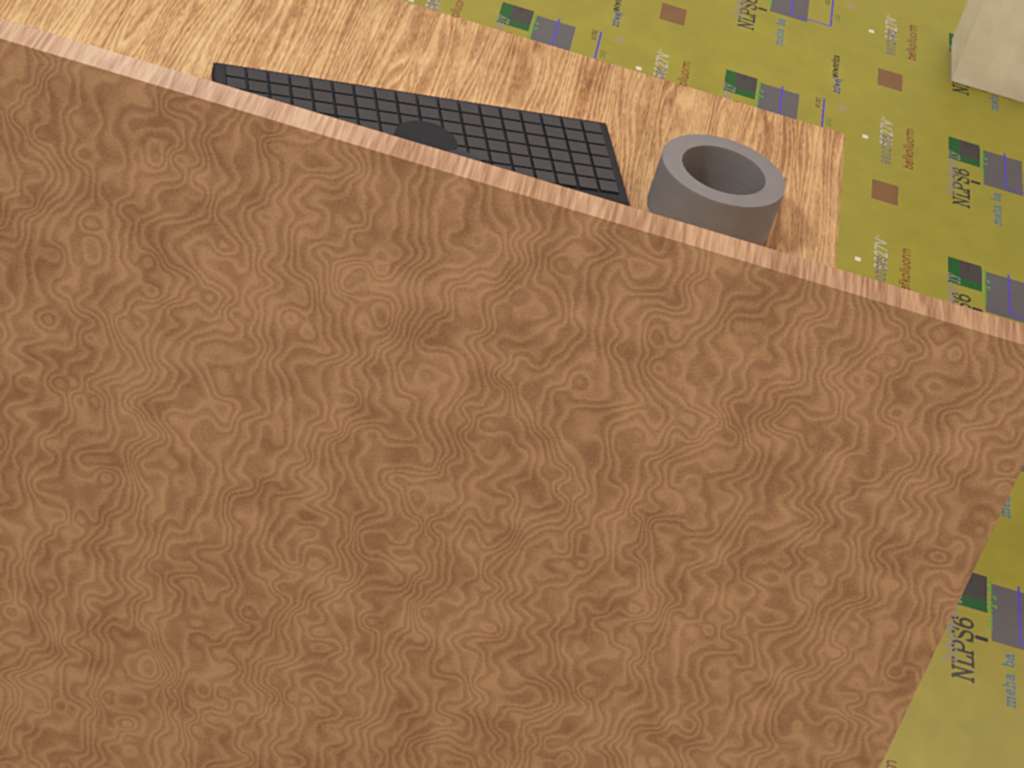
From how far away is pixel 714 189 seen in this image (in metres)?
2.292

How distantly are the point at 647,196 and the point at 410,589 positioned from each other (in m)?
0.829

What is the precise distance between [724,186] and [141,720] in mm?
899

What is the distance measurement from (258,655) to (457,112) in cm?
82.7

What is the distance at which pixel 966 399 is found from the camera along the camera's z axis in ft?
4.504

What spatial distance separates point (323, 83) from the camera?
7.357ft

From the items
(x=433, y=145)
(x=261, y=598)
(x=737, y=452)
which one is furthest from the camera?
(x=433, y=145)

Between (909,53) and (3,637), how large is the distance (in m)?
2.941

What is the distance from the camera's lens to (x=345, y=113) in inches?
87.07

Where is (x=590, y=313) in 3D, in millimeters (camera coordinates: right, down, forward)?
(42, -38, 1376)

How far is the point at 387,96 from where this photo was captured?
2252 mm

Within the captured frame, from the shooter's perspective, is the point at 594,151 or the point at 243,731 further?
the point at 594,151

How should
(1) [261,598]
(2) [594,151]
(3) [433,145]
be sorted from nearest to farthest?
(1) [261,598]
(3) [433,145]
(2) [594,151]

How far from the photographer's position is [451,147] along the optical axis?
2.112 m

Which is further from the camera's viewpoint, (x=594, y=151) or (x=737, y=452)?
(x=594, y=151)

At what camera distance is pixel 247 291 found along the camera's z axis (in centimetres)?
139.9

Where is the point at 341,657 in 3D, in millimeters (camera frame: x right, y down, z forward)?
(-102, 163, 1538)

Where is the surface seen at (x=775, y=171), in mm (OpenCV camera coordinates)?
(231, -186, 2257)

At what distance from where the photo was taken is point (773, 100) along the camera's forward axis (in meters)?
4.004

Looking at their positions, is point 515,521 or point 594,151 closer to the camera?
point 515,521

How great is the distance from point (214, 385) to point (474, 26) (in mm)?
1057

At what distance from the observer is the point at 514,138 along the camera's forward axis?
2.250 m

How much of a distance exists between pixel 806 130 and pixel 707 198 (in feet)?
0.916
